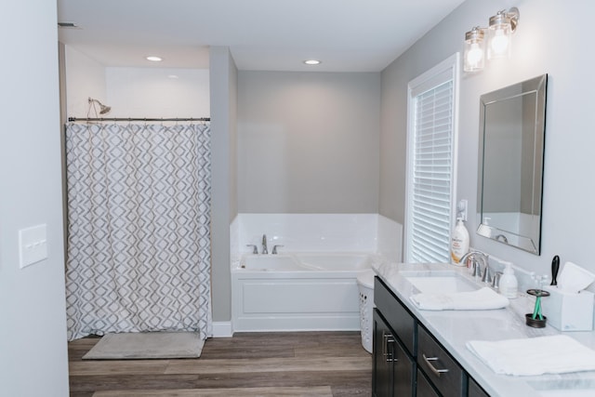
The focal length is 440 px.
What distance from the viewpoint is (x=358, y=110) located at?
15.2 feet

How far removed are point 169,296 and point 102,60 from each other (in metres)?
2.31

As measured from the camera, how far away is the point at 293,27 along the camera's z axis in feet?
10.2

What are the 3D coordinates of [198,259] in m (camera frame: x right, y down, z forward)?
(-0.86, 0.53, 3.83)

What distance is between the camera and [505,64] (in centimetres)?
218

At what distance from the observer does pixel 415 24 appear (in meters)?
3.02

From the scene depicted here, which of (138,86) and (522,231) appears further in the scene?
(138,86)

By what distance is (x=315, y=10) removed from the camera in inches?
109

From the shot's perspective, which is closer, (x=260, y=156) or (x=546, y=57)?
(x=546, y=57)

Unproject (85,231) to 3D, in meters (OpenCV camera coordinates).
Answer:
(-1.81, 0.29, 3.77)

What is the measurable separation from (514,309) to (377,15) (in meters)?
1.99

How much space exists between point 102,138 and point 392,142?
2.56m

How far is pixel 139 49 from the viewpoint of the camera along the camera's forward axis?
3801 mm

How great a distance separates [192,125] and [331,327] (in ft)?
7.07

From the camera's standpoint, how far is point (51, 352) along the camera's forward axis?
154 centimetres

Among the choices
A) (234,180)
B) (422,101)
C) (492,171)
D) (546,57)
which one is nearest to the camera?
(546,57)

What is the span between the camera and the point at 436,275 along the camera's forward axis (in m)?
2.33

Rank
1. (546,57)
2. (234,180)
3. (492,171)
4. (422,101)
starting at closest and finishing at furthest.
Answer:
(546,57), (492,171), (422,101), (234,180)

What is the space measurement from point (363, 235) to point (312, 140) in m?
1.15

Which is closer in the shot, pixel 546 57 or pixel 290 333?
pixel 546 57

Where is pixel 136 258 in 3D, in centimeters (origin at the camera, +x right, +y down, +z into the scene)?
(-139, 51, 383)

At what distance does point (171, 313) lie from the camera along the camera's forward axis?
3.87 m

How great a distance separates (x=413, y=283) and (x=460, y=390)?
0.88 metres
